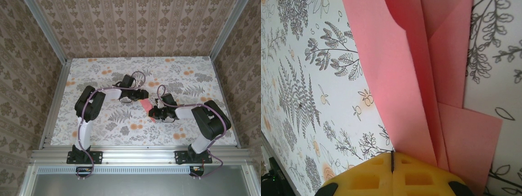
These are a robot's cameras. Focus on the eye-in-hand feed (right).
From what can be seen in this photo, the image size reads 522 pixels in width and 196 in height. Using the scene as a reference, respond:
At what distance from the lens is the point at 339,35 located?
110mm

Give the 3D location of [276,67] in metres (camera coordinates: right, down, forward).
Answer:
(-0.161, -0.043, 0.245)

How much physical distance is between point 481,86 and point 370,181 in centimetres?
5.5

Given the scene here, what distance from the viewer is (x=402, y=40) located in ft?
0.206

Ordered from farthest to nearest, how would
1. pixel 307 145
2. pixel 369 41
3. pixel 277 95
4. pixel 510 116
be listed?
pixel 277 95 > pixel 307 145 > pixel 369 41 > pixel 510 116

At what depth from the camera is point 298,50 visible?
167mm

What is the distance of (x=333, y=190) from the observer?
59 millimetres

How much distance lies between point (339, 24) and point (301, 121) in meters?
0.146

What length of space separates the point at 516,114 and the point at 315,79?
0.482 ft

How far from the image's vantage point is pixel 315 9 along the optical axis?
0.127 meters

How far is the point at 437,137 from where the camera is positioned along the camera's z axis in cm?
7.0

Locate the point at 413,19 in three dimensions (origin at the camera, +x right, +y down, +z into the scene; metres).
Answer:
(0.008, -0.027, 0.062)

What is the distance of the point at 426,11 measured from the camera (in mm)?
62

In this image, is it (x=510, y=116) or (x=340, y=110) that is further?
(x=340, y=110)

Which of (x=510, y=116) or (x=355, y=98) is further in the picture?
(x=355, y=98)

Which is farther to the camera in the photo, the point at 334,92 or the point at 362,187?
the point at 334,92

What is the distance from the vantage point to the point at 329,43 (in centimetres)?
12.2

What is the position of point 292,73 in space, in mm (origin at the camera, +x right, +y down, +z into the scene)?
(-111, -27, 197)

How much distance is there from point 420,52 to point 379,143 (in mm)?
61

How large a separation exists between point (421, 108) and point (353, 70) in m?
0.056

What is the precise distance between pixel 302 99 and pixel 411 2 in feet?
0.550

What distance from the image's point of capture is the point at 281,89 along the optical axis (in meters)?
0.250

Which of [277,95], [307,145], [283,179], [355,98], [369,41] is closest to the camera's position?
[369,41]
